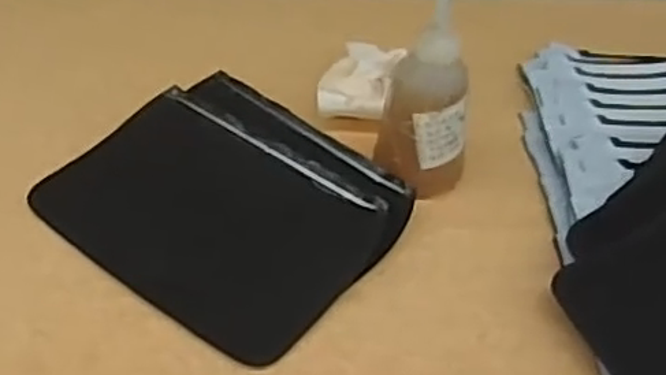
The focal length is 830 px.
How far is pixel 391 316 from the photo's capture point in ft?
1.741

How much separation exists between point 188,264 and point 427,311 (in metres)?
0.157

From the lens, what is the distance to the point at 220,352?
503 millimetres

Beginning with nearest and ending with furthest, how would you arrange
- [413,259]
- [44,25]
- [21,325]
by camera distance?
1. [21,325]
2. [413,259]
3. [44,25]

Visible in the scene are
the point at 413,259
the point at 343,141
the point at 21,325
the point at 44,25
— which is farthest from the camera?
the point at 44,25

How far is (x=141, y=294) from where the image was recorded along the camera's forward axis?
52.6 cm

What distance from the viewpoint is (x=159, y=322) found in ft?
1.694

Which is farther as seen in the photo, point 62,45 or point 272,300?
point 62,45

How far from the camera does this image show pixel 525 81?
2.336ft

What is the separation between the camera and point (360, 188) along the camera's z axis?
57.4 centimetres

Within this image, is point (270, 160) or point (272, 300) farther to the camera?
point (270, 160)

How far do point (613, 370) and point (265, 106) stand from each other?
31.1cm

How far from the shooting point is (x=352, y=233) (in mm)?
551

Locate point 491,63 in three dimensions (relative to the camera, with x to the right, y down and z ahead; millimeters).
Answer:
(141, -110, 738)

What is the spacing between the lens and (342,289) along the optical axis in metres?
0.533

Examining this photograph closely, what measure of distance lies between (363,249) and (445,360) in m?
0.088

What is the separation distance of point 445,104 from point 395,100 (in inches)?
1.36

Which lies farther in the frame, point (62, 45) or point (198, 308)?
point (62, 45)

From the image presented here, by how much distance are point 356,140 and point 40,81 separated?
26.2cm

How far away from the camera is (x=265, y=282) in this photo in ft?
1.738

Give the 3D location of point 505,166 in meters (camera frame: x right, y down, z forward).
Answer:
(0.133, -0.016, 0.642)

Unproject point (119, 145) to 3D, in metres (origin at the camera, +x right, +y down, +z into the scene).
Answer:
(-0.155, -0.030, 0.603)

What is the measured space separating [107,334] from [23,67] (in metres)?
0.274
